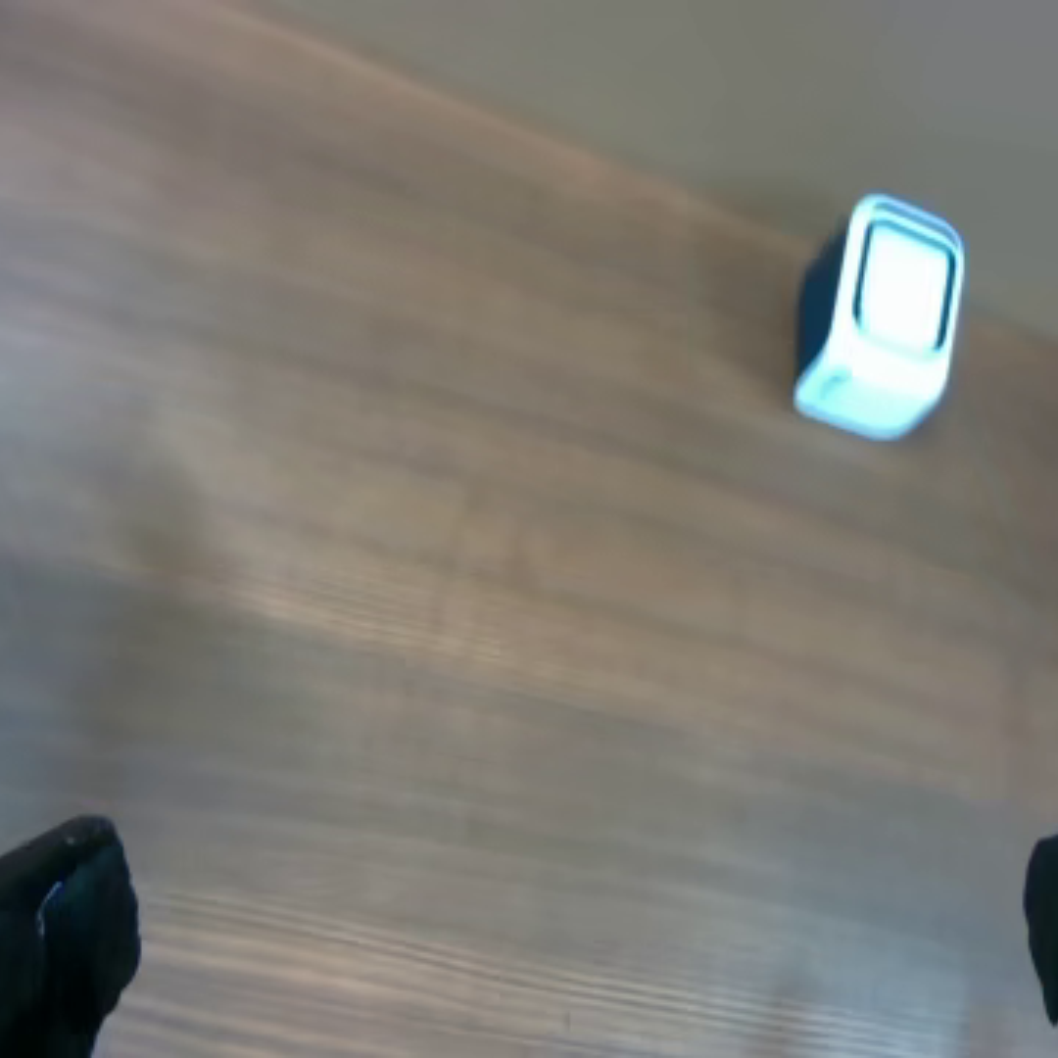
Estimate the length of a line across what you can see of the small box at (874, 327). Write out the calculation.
True size ≈ 14.9 cm
Opposite edges: (855, 432), (899, 201)
Size in pixels = √((899 − 855)² + (432 − 201)²) = 235 px
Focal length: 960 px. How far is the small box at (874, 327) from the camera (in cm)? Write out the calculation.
Depth = focal length × true size ÷ size in pixels = 960 × 14.9 ÷ 235 = 60.9 cm
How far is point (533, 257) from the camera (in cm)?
60.1
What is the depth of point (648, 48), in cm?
58.9
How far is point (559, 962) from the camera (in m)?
0.441
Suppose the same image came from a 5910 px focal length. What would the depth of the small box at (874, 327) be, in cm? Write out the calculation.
Depth = focal length × true size ÷ size in pixels = 5910 × 14.9 ÷ 235 = 374.7 cm
